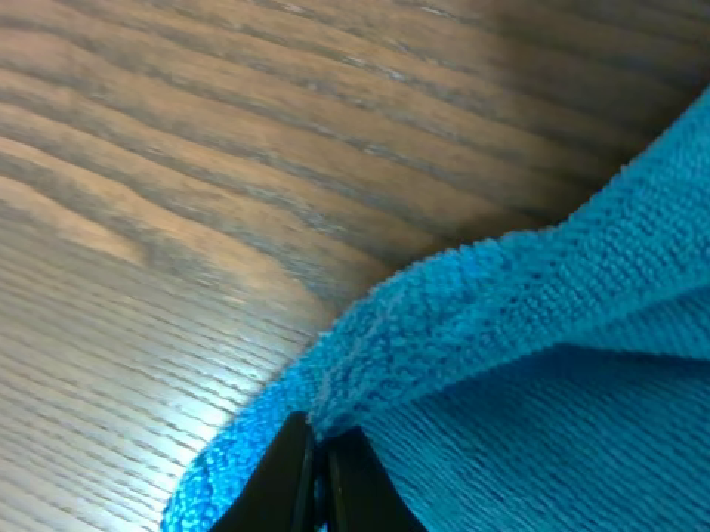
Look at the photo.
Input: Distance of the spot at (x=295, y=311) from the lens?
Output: I'd estimate 0.124 metres.
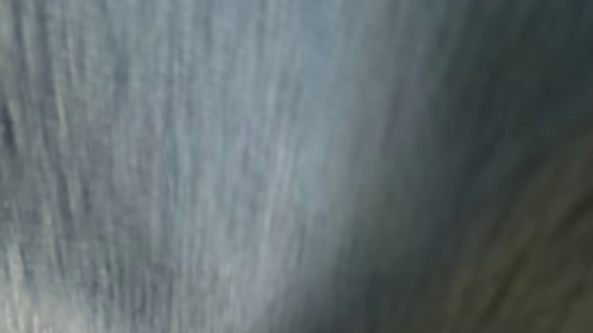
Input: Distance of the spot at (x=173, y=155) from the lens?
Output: I'd estimate 0.079 metres.
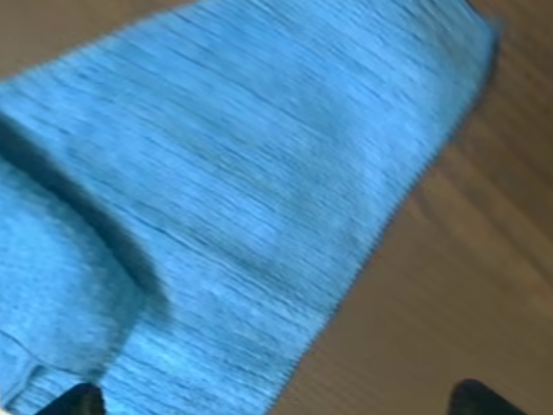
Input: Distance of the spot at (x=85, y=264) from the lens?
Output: I'd estimate 0.253 metres.
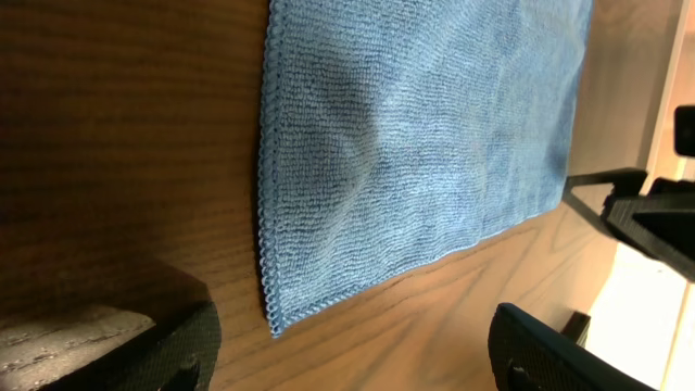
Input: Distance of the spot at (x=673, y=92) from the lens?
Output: I'd estimate 0.941 metres.
